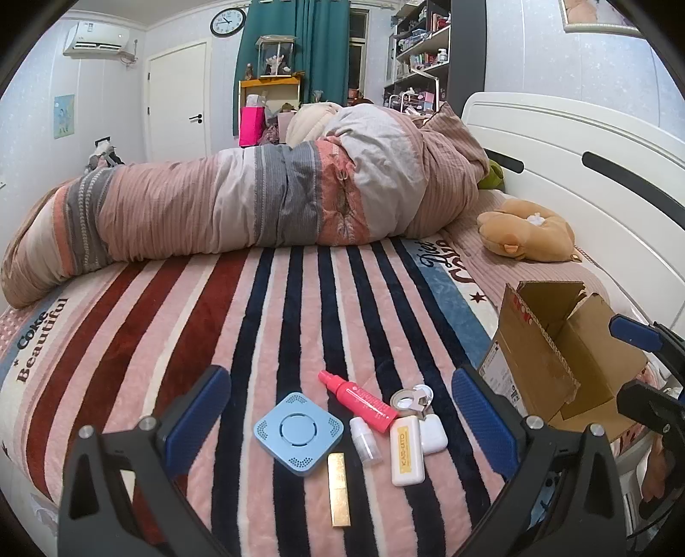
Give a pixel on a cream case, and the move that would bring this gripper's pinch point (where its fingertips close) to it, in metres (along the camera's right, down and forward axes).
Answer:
[407,449], offset (0.073, 0.141, 0.116)

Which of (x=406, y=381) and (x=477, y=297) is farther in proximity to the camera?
(x=477, y=297)

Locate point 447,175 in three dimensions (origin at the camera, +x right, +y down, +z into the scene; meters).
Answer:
(0.262, -0.286, 0.574)

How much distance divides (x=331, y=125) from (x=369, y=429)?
0.753 metres

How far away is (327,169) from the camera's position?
21.95 inches

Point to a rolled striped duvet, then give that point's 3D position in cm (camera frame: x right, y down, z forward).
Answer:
(256, 206), at (-18.8, -18.5, 53.6)

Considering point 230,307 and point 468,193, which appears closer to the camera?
point 230,307

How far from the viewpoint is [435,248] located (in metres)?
0.699

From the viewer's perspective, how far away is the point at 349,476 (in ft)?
0.778

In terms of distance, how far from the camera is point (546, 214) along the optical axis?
576 mm

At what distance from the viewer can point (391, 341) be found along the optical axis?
0.416m

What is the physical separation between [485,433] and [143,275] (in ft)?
2.259

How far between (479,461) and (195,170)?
74.9 centimetres

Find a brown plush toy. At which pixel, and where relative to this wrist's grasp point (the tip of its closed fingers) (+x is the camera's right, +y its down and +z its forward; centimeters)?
(527,233), offset (42.0, -16.3, 34.7)

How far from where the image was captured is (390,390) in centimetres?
33.8

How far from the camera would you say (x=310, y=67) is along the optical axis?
6.574 ft

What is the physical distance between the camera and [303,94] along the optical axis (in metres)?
2.185

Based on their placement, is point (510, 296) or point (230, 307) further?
point (230, 307)

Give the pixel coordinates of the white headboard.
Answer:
(577, 141)

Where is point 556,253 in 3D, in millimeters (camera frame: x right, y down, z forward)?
(519, -88, 474)

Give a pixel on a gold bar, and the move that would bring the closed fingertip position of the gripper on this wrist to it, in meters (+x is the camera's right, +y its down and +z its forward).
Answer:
(339, 488), offset (-0.003, 0.168, 0.084)

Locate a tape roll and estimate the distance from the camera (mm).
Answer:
[410, 399], 304 mm

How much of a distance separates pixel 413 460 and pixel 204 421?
24.2cm
